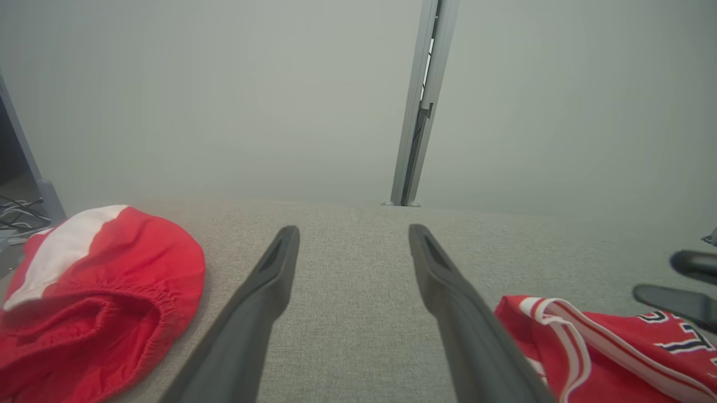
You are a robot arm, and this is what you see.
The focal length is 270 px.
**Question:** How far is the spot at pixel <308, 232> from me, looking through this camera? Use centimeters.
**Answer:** 35.0 centimeters

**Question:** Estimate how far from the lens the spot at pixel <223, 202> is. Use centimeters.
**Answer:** 41.8 centimeters

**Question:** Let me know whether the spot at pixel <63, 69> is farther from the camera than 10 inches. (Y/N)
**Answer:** Y

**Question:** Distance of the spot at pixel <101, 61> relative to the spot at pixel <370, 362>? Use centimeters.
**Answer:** 81.2 centimeters

